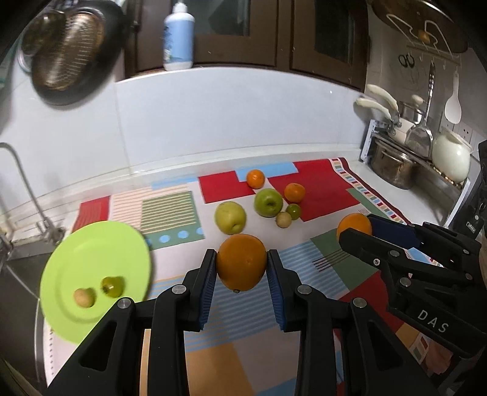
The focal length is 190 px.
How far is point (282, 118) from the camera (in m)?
0.409
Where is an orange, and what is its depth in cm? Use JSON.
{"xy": [242, 255], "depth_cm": 10.3}
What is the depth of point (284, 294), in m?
0.072
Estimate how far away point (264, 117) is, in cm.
39.3
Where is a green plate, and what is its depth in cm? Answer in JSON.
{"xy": [102, 249], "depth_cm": 24.0}
